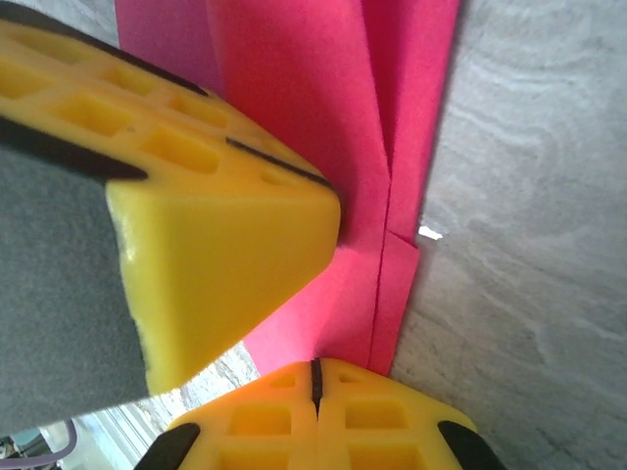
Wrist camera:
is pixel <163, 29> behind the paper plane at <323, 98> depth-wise Yes
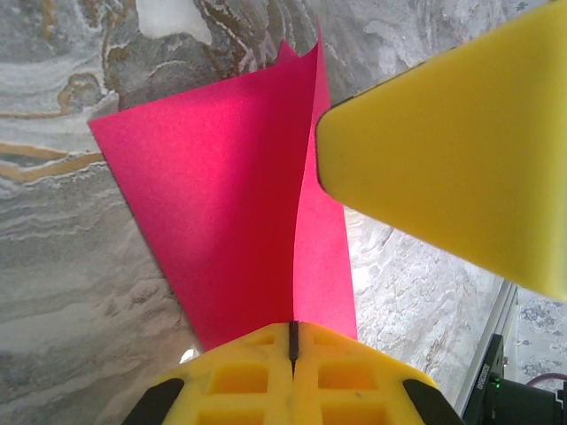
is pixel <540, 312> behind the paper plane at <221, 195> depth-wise Yes
